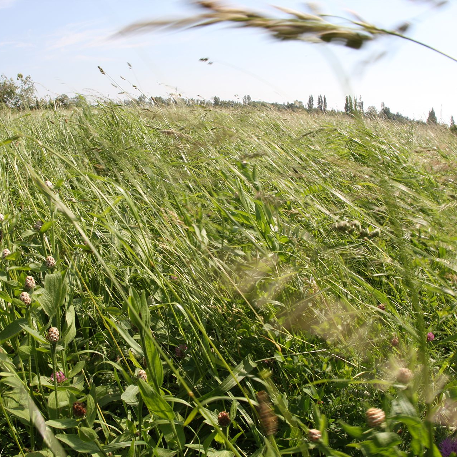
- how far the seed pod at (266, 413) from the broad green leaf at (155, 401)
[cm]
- 11.2 cm.
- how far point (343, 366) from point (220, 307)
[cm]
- 18.3 cm.
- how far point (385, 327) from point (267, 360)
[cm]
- 16.9 cm.
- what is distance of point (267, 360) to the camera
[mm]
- 611 mm.
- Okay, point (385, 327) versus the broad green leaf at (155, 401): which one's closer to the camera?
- The broad green leaf at (155, 401).
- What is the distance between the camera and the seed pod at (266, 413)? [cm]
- 41.8 cm.
